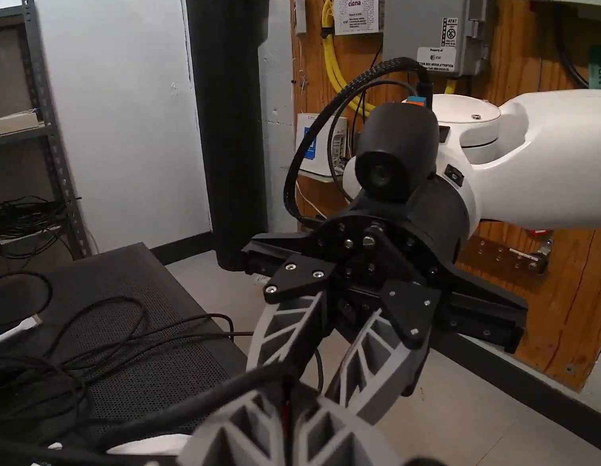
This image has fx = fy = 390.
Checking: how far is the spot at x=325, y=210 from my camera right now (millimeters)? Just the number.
1561
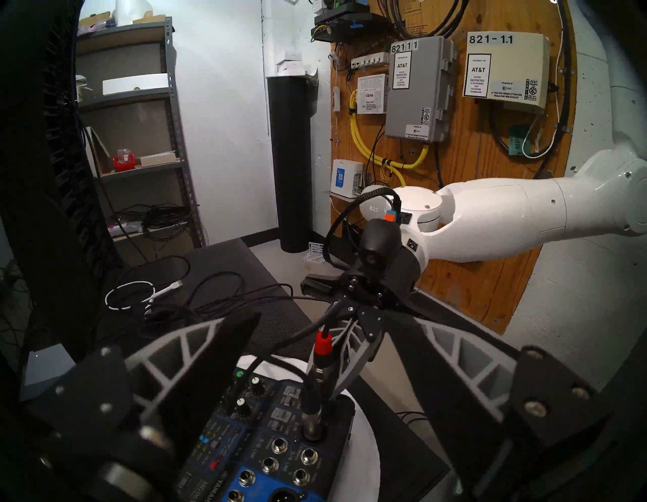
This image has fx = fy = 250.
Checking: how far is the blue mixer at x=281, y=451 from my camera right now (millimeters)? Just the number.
171
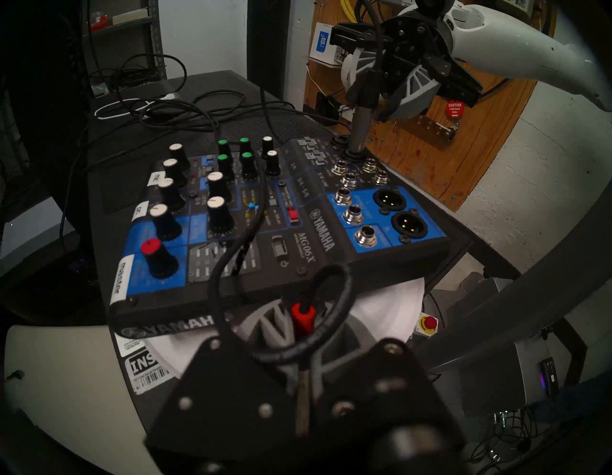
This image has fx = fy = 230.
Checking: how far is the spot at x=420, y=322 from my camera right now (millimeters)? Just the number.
700
